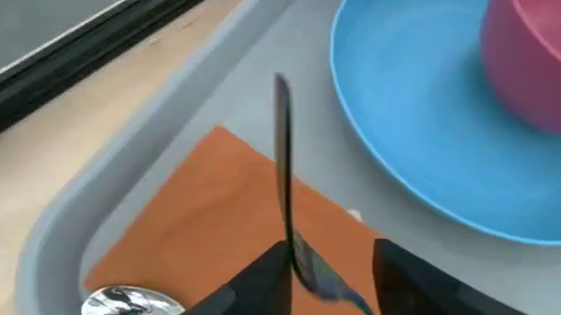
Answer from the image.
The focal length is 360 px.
Were the spoon near (126, 306) exchanged with an item placed at the very middle of the picture, in which direction, right or left, would the item be carried?
(A) left
(B) right
(A) left
If a perception system reported the spoon near (126, 306)'s side relative to the gripper in the camera view with left and right swapped by a bug, which side would it report, left or right?
(A) left
(B) right
(B) right
